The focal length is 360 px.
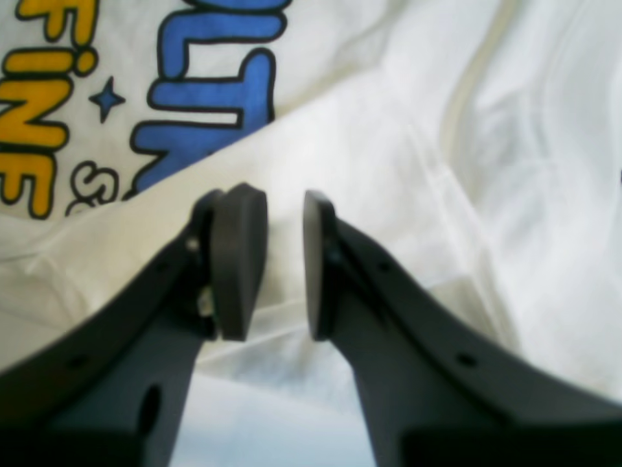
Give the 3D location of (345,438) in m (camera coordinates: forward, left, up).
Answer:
(0.146, -0.014, -0.083)

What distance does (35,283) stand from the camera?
6.78 inches

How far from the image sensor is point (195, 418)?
0.159 m

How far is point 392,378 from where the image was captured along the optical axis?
0.231 feet

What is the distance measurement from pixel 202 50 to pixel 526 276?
0.179 m

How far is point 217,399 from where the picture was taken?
0.158 meters

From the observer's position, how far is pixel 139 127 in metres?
0.182

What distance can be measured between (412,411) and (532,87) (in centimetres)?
13.7

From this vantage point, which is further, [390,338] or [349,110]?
[349,110]

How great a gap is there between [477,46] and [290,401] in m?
0.166

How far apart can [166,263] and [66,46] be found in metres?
0.204

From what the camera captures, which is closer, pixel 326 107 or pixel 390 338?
pixel 390 338

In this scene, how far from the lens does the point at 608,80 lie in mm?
142

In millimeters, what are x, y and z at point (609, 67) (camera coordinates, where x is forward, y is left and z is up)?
(142, -110, 62)

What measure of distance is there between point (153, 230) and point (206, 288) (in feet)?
0.293

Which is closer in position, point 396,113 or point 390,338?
point 390,338

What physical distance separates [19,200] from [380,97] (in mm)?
208

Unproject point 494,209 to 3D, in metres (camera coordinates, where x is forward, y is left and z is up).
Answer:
(0.142, -0.069, 0.009)

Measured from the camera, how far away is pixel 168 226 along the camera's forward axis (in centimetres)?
16.1

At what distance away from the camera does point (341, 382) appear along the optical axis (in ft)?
0.482

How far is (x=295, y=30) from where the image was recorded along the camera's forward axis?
0.170 m
